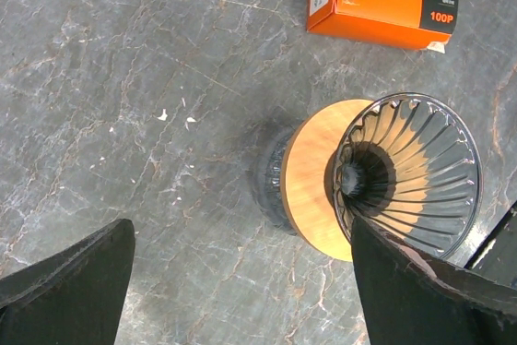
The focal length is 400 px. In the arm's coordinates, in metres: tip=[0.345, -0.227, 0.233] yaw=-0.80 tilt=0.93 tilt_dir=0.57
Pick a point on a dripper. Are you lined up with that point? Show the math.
Dripper: pixel (411, 172)
Spot straight below the gripper: (181, 205)
Offset right in the picture: about 0.153 m
Offset up in the picture: about 0.026 m
Picture right, in the arm's axes = (cos(yaw), sin(yaw)) = (cos(-0.80), sin(-0.80)) = (0.697, -0.717)
Picture up, in the arm's axes = (-sin(yaw), cos(yaw)) = (0.717, 0.697)
Move = offset right * picture right + offset up * picture up = 0.153 * (0.697, -0.717) + 0.026 * (0.717, 0.697) = (0.125, -0.092) m
Goal = tip + move = (0.345, -0.227) + (0.125, -0.092) = (0.470, -0.319) m
Length of the move = sqrt(0.125^2 + (-0.092)^2) = 0.155 m
Lined up (within 0.02 m)? 0.155 >= 0.02, so no
